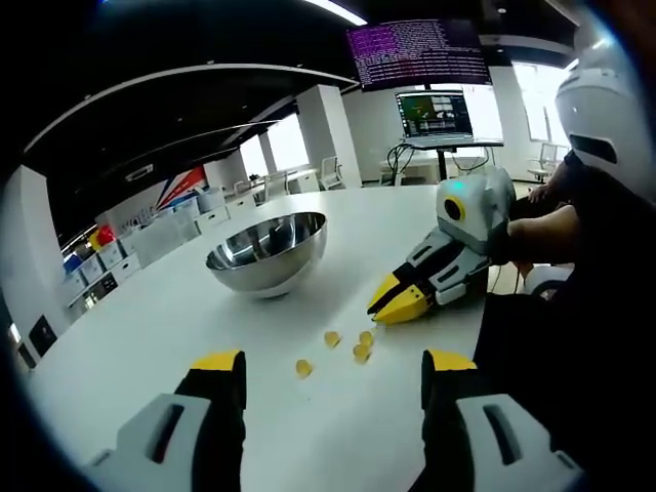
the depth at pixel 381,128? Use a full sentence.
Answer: The camera sees pixel 381,128 at a depth of 4.10 m.
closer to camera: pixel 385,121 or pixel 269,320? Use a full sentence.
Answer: Depth-wise, of pixel 385,121 and pixel 269,320, the nearer is pixel 269,320.
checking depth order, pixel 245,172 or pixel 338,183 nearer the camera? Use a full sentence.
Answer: Of pixel 245,172 and pixel 338,183, the camera is closer to pixel 338,183.
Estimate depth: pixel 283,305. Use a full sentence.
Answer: The distance from the camera to pixel 283,305 is 0.30 m.
